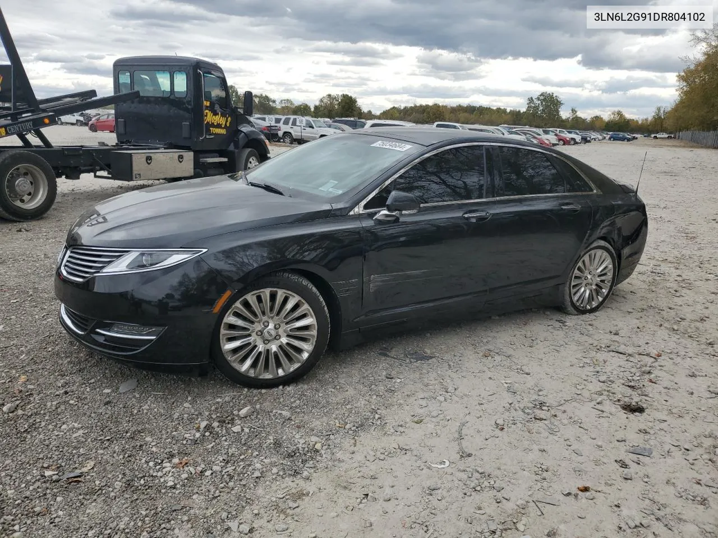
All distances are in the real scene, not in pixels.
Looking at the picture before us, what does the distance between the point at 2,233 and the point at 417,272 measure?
6.51m

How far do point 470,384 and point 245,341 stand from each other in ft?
5.10

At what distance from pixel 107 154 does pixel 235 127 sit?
10.4ft

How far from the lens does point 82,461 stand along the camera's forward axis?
9.72 feet

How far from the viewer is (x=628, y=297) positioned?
6.15m

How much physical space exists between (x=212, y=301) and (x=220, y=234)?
16.0 inches

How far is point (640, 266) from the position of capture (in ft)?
24.3

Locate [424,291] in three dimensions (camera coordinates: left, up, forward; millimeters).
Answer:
(-482, -162, 4316)

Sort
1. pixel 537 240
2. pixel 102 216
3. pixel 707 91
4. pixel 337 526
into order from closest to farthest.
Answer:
pixel 337 526 < pixel 102 216 < pixel 537 240 < pixel 707 91

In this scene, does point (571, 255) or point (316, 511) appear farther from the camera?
point (571, 255)

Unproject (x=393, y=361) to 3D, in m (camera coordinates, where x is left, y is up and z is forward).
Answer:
(-0.25, -0.68, 4.32)

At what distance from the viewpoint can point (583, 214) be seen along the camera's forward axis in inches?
205

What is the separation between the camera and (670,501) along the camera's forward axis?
9.65 feet

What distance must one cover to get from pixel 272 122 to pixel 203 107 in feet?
82.9

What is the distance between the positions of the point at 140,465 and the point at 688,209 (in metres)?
12.6

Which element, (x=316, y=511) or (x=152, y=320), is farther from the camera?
(x=152, y=320)

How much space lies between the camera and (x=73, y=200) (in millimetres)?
11078

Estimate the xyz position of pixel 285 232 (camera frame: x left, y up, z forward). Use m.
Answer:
(0.46, 0.23, 3.68)

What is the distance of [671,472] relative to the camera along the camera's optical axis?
10.4ft

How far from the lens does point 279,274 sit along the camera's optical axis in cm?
367

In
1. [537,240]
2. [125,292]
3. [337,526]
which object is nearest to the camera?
[337,526]

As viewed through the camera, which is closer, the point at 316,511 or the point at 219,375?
the point at 316,511

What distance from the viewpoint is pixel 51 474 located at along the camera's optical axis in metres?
2.85
